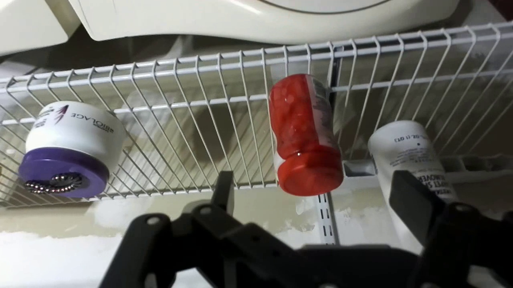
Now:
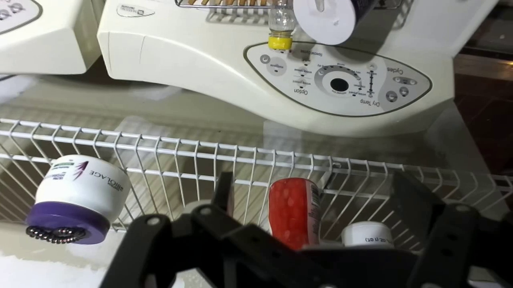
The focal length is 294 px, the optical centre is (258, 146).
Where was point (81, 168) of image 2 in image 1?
[62, 112]
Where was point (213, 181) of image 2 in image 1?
[208, 107]
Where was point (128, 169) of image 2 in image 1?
[117, 111]
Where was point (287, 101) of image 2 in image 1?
[278, 13]
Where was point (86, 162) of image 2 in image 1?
[66, 106]
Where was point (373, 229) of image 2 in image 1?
[403, 129]
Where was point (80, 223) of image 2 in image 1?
[72, 165]
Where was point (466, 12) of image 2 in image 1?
out of view
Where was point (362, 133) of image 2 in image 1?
[372, 30]
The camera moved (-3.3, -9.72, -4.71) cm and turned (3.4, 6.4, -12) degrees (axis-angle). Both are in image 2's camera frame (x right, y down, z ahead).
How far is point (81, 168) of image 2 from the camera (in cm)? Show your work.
In image 1: (62, 112)
Lens distortion: small
With the camera's turn undone = (62, 112) rotated by (-3.4, -6.4, 12) degrees = (24, 81)
Shift in y = 81 - 168 = -87 px
Pixels from centre = 81 - 146 = -65 px
Depth = (focal length * move down - pixels from centre * move ahead) / shift = (294 * (-9.72) - (-65) * (-4.71)) / (-87) = (-2857.68 - 306.15) / (-87) = -3163.83 / (-87) = 36.4 cm
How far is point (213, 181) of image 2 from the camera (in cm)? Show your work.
In image 1: (208, 107)
Lens distortion: small
With the camera's turn undone = (208, 107) rotated by (-3.4, -6.4, 12) degrees = (182, 111)
Shift in y = 111 - 181 = -70 px
Pixels from centre = 111 - 146 = -35 px
Depth = (focal length * move down - pixels from centre * move ahead) / shift = (294 * (-9.72) - (-35) * (-4.71)) / (-70) = (-2857.68 - 164.85) / (-70) = -3022.53 / (-70) = 43.2 cm
